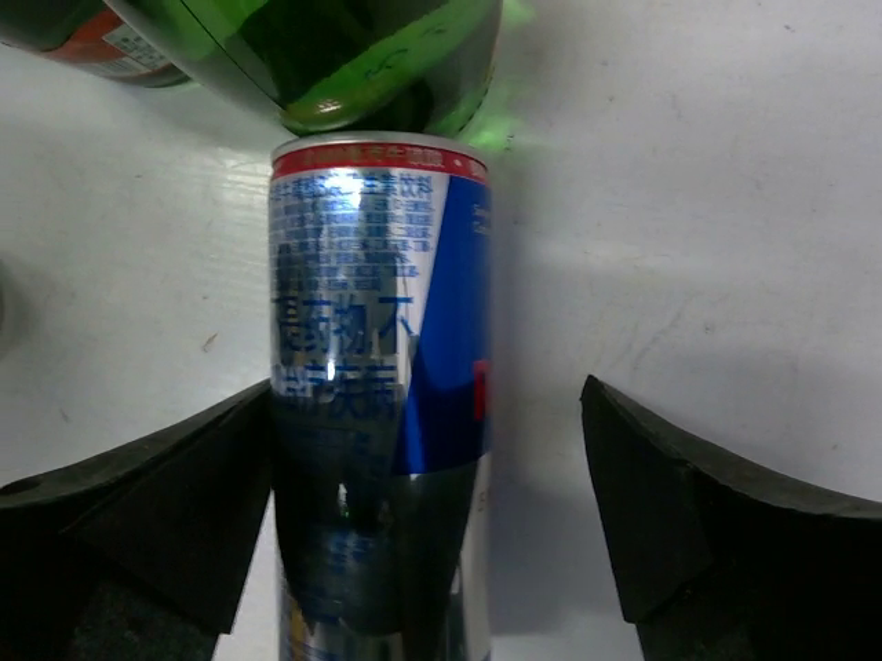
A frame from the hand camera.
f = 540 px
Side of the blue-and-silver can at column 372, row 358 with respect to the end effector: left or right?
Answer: Left.
